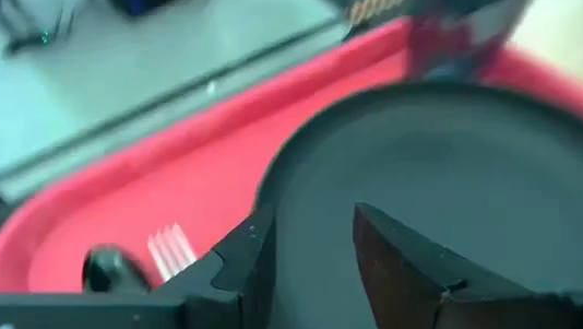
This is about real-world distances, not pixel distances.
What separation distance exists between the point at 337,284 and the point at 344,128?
0.109m

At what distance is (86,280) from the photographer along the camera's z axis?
23.0 centimetres

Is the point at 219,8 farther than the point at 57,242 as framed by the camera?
Yes

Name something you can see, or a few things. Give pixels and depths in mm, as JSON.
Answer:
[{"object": "fork", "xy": [173, 249], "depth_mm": 249}]

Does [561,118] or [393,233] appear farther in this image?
[561,118]

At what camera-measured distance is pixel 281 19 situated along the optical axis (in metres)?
1.738

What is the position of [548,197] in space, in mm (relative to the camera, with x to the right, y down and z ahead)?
(171, 22, 237)

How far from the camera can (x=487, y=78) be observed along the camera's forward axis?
291 mm

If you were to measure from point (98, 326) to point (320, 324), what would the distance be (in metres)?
0.176

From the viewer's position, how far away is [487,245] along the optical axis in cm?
22.4

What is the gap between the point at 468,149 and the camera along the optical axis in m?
0.261

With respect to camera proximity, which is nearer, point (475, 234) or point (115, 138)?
point (475, 234)

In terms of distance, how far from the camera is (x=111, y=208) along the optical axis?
0.897 feet

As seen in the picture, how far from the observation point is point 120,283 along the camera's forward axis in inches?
8.85

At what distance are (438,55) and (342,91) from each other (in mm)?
84

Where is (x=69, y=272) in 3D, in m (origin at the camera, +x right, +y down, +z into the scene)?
(-0.158, 0.077, 0.245)

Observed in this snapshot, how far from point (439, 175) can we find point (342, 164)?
7.0 centimetres

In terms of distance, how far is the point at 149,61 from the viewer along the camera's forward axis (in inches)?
65.38
